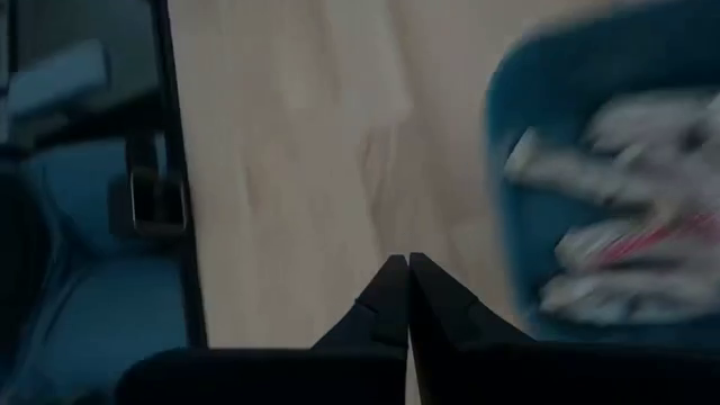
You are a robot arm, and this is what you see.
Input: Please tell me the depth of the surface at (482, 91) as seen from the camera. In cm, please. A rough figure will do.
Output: 23 centimetres from the camera.
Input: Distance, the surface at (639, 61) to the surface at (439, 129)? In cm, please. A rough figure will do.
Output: ~11 centimetres
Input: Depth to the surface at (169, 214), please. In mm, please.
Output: Looks like 279 millimetres.
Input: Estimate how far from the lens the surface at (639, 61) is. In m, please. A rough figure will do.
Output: Roughly 0.19 metres.
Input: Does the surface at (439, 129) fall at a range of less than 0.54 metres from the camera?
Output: Yes.
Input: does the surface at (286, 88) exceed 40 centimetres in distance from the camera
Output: No.
